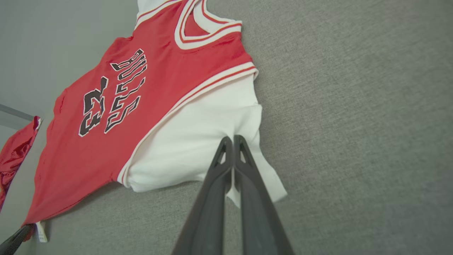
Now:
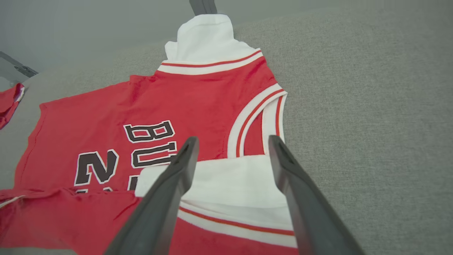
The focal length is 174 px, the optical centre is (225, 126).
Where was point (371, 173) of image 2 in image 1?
[305, 21]
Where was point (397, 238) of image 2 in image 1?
[343, 53]
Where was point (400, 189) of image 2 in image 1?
[335, 19]
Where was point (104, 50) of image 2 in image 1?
hidden
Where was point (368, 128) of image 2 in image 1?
out of view
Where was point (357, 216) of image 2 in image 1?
[301, 55]
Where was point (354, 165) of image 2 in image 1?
[289, 24]
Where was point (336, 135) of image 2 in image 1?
[271, 13]
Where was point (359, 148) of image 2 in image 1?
[291, 11]
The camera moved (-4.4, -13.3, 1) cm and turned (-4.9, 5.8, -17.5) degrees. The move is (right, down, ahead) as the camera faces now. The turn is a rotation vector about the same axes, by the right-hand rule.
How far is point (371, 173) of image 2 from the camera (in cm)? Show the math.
Same point in image 1: (305, 21)
Lens distortion: small
Without the rotation = (305, 21) rotated by (4.9, -5.8, 17.5) degrees = (318, 33)
Parallax in y = 33 - 173 = -140 px
Pixels from centre = 33 - 126 = -93 px
Depth = (focal length * move down - pixels from centre * move ahead) / parallax = (174 * (-13.3) - (-93) * 1) / (-140) = (-2314.2 - (-93)) / (-140) = -2221.2 / (-140) = 15.9 cm
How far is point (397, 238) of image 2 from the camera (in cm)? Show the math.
Same point in image 1: (343, 53)
Lens distortion: too large to triangulate
Estimated depth ≈ 13.2 cm
